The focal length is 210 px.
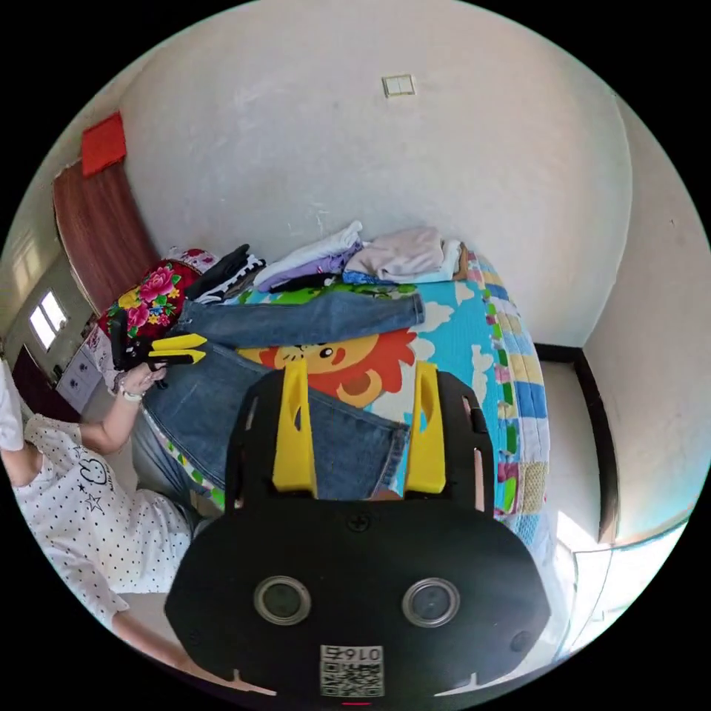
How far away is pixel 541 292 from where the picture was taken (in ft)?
2.573

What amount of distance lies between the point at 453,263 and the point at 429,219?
309 mm

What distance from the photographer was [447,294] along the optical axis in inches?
21.53

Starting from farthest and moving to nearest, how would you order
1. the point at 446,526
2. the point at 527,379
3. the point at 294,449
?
1. the point at 527,379
2. the point at 294,449
3. the point at 446,526

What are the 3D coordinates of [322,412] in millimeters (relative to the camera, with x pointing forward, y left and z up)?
(369, 65, -95)

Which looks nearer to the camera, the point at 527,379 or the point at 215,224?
the point at 527,379

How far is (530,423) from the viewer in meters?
0.279

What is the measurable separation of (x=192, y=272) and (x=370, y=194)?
44.67 inches

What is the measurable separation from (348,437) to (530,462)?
302 mm

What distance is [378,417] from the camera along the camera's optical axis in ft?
1.124

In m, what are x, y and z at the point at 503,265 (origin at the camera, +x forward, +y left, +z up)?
(0.768, -0.678, 0.441)

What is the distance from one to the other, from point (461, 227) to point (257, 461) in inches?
39.72

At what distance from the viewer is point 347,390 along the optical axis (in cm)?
39.7

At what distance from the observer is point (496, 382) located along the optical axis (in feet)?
1.075

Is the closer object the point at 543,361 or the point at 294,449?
the point at 294,449

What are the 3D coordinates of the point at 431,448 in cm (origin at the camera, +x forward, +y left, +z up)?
(6.8, -2.6, -3.1)

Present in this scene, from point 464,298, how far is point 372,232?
1.919 feet

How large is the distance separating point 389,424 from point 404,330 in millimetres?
234

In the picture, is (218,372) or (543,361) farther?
(543,361)

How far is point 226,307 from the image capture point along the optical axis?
81.1cm

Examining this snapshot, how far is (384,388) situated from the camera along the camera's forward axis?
1.252 feet

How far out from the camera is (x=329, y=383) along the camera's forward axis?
419 mm

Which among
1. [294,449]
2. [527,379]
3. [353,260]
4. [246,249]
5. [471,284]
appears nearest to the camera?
[294,449]
